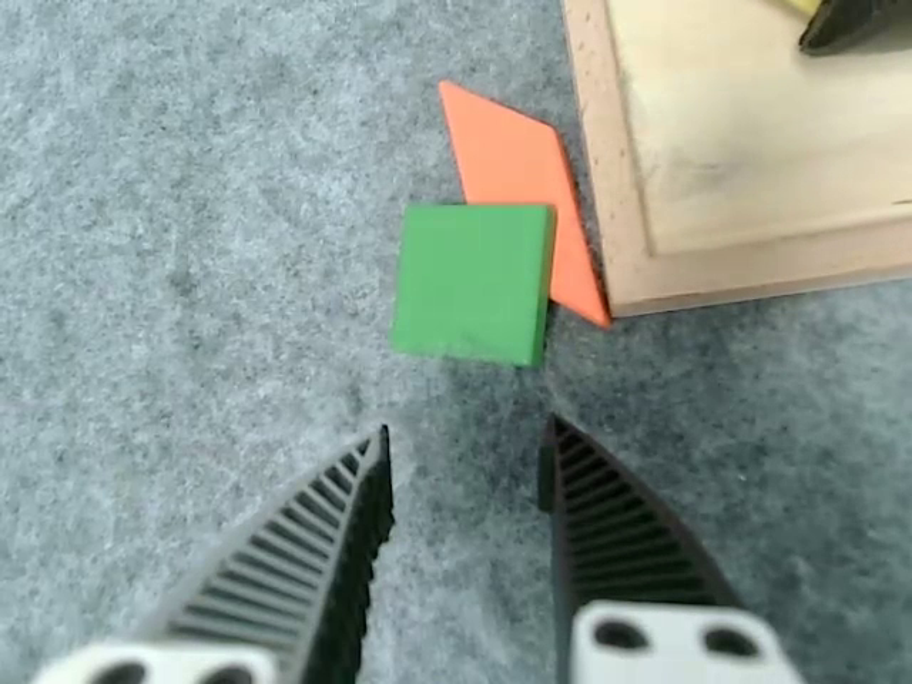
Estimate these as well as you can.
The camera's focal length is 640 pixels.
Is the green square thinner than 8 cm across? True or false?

true

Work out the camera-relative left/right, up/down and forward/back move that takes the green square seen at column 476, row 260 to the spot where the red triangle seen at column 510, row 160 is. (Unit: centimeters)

0.9 cm right, then 2.5 cm up, then 1.0 cm forward

